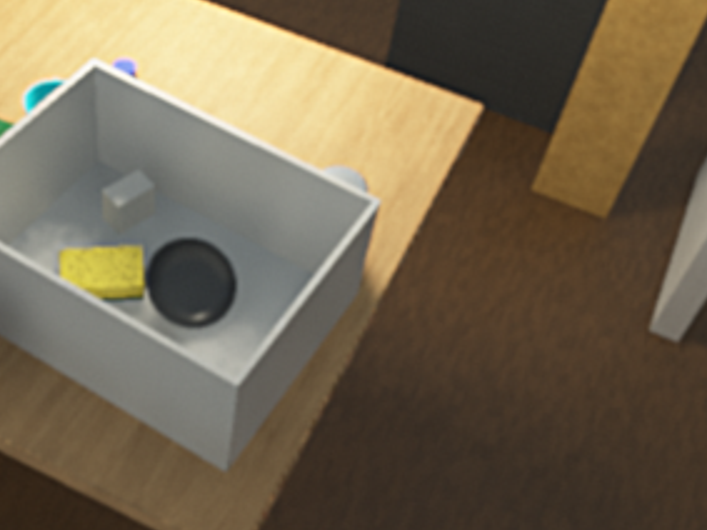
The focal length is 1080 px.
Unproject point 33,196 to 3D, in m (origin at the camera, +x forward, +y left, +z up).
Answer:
(1.307, 0.395, 0.085)

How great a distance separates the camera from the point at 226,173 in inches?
51.55

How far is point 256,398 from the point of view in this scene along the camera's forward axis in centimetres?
112.6

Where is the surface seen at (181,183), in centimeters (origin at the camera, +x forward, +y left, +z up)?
(136.6, 21.9, 10.4)

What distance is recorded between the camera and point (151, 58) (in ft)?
5.156

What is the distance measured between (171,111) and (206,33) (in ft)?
1.247

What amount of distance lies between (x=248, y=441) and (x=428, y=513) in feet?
2.695

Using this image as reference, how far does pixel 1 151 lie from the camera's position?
3.917ft

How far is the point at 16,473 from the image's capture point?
1.847 m

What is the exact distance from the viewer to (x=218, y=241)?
1364 mm

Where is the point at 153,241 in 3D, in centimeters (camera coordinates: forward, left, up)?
(134.7, 25.2, 3.0)

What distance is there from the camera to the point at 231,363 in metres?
1.248

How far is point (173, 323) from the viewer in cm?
125.0

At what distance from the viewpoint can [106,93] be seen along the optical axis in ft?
4.336
